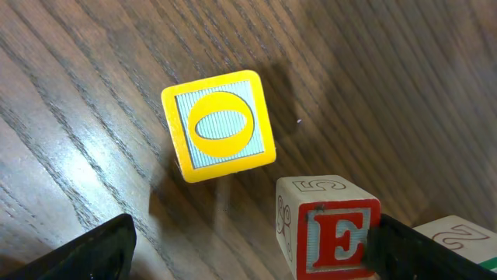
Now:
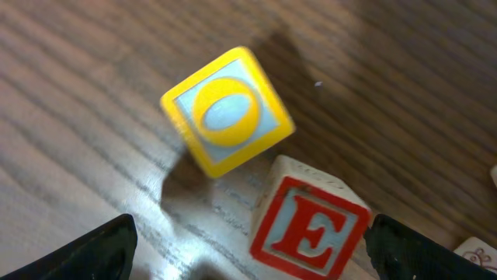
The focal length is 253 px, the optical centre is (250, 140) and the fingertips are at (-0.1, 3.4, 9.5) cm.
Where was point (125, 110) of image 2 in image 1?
[103, 82]
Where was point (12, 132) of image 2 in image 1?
out of view
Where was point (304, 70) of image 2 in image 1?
[292, 105]
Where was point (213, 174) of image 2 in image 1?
[189, 179]
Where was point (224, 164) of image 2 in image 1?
[202, 172]
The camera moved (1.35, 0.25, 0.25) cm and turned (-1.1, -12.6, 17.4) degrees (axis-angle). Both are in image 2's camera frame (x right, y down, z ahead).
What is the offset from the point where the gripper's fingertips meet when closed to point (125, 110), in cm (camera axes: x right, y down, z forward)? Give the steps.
Match in image 1: (103, 82)
Lens distortion: small
Without the rotation = (103, 82) rotated by (1.1, 12.6, -17.4) degrees = (159, 117)
Parallax in x = 159 - 125 = 34 px
Pixels from centre = 159 - 250 = -91 px
Depth = (focal length * move right - pixels from centre * move ahead) / parallax = (253 * 1.35 - (-91) * 0.25) / 34 = (341.55 - (-22.75)) / 34 = 364.3 / 34 = 10.7 cm
Right of the camera = (x - centre x) * depth / focal length = (125 - 250) * 10.7 / 253 = -5.3 cm
Down from the camera = (y - centre y) * depth / focal length = (110 - 140) * 10.7 / 253 = -1.3 cm
From the fingertips = (right, down, depth) - fingertips = (-5.3, -1.3, 10.7) - (-0.1, 3.4, 9.5) = (-5.2, -4.7, 1.2) cm
Between the fingers? no
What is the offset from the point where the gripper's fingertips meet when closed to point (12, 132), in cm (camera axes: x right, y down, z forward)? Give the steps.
Match in image 1: out of view, so can't triangulate
Estimated depth ≈ 11.0 cm
Right of the camera ≈ -10.5 cm
Down from the camera ≈ -0.3 cm
From the fingertips = (right, down, depth) - fingertips = (-10.5, -0.3, 11.0) - (-0.1, 3.4, 9.5) = (-10.4, -3.7, 1.5) cm
Between the fingers? no
